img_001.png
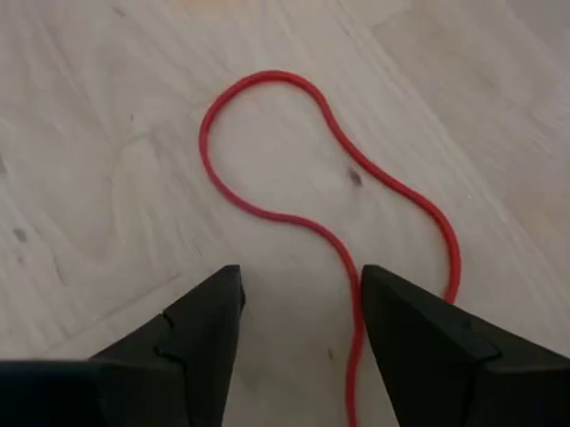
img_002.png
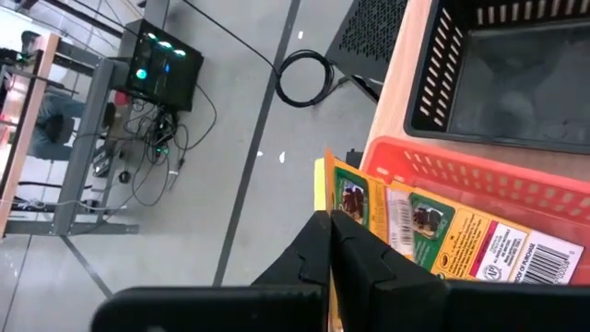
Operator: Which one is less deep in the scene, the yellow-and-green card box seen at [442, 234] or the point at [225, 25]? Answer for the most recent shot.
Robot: the yellow-and-green card box seen at [442, 234]
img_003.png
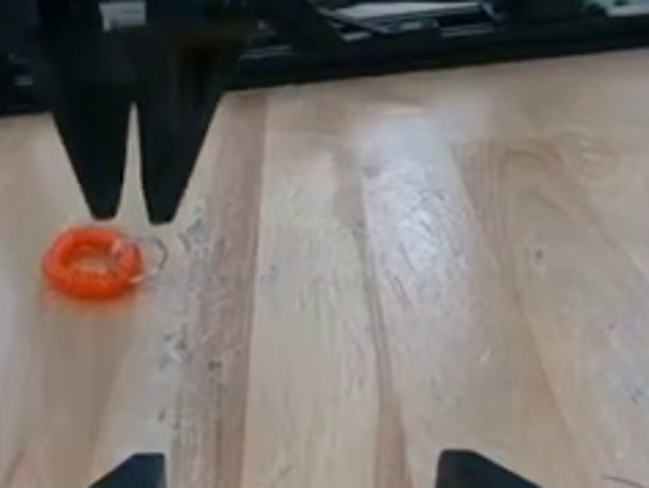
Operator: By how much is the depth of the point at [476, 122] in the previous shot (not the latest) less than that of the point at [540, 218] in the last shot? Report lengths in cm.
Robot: 16.6 cm
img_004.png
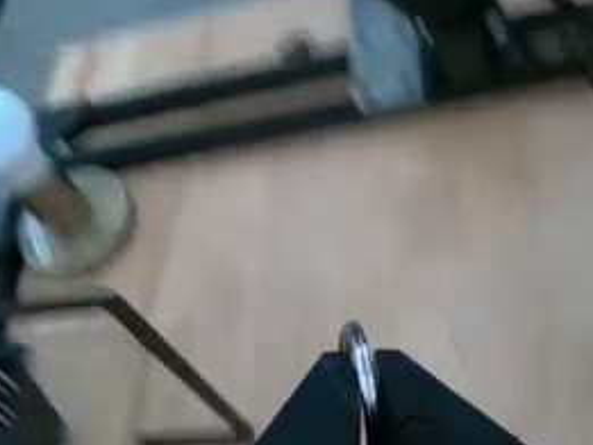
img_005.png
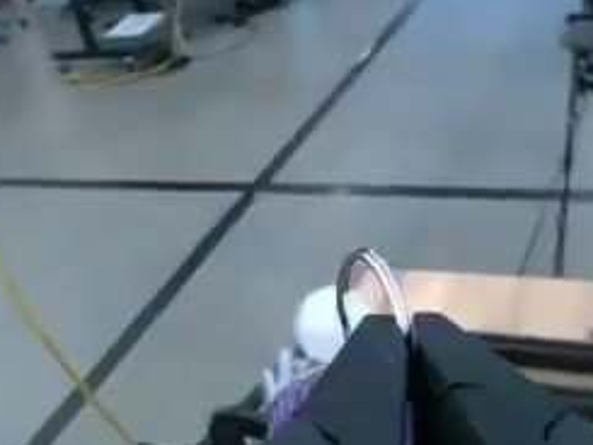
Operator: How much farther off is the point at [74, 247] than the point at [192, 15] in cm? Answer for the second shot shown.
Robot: 53.7 cm
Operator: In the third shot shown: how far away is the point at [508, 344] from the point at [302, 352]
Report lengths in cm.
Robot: 6.7 cm
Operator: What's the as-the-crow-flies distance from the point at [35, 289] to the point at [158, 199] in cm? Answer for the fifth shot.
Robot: 59.9 cm
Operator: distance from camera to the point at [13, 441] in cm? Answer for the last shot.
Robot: 202.3 cm
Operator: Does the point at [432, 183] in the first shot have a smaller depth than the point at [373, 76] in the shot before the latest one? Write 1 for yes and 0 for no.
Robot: 1
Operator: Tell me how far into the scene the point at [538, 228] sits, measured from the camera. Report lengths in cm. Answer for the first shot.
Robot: 10.0 cm
